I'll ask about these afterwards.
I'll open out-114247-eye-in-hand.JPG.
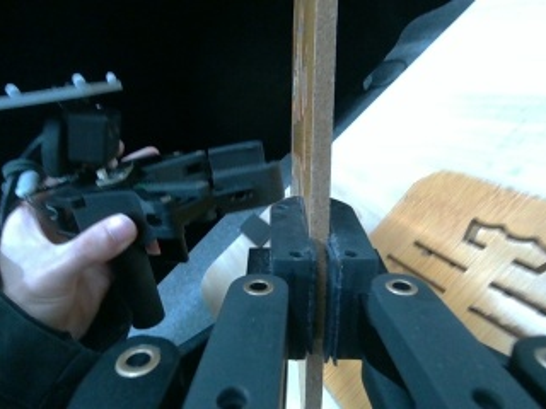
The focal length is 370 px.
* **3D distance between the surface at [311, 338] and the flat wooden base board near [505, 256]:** 0.135 metres
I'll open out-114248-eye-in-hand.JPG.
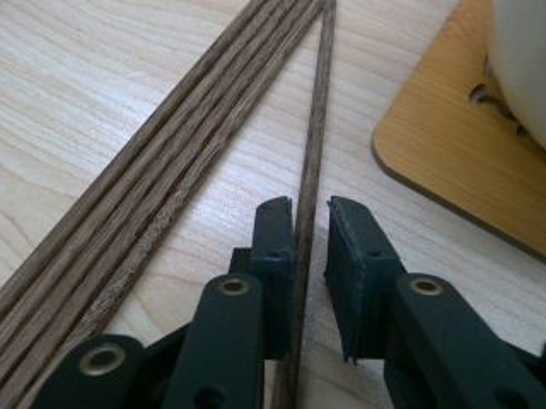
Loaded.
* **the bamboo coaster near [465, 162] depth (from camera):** 0.122 metres
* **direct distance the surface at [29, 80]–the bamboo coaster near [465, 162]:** 0.162 metres
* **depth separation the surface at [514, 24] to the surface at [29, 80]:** 0.051 metres
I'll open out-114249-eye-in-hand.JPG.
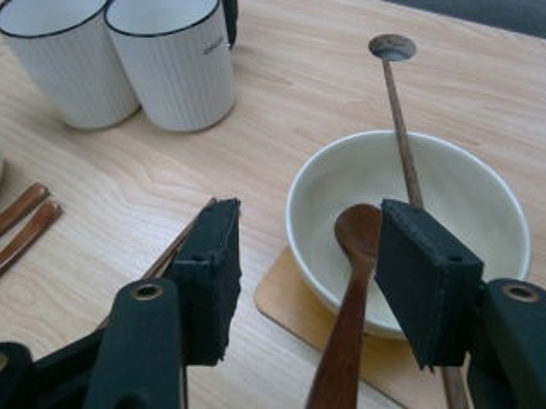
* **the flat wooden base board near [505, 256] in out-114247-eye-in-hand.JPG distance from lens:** 0.172 metres
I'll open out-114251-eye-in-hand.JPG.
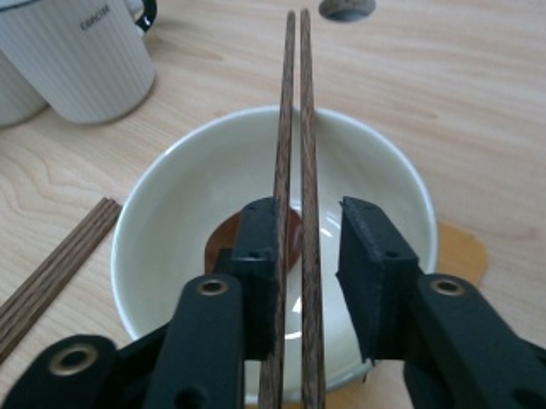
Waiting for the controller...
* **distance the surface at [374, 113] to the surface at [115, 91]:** 0.185 metres
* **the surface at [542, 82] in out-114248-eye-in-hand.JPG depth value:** 0.090 metres
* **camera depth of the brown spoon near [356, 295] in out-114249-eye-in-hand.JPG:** 0.162 metres
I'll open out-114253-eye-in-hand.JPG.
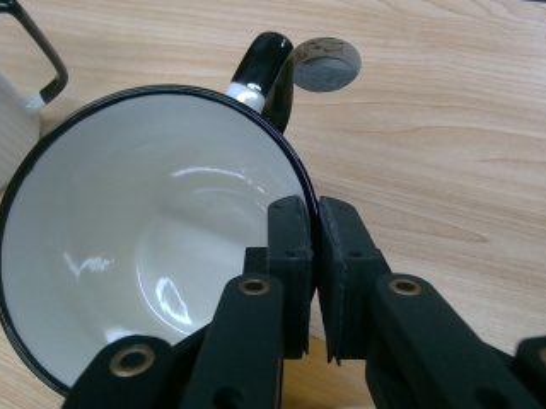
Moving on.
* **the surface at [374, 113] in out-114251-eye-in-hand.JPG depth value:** 0.251 metres
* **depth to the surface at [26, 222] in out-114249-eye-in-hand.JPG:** 0.285 metres
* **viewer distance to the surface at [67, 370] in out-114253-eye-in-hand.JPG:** 0.115 metres
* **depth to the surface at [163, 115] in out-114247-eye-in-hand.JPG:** 1.110 metres
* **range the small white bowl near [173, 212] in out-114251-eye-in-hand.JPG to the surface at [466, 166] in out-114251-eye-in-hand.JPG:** 0.169 metres
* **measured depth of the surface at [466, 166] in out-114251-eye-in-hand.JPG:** 0.217 metres
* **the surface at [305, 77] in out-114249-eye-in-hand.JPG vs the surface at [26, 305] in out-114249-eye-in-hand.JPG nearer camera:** the surface at [26, 305] in out-114249-eye-in-hand.JPG
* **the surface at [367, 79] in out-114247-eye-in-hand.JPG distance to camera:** 1.607 metres
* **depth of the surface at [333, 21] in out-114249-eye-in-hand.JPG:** 0.420 metres
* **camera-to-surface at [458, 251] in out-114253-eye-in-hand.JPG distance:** 0.185 metres
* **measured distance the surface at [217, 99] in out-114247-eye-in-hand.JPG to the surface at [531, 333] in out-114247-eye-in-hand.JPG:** 1.132 metres
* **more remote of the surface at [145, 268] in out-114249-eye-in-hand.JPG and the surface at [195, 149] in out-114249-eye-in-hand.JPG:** the surface at [195, 149] in out-114249-eye-in-hand.JPG
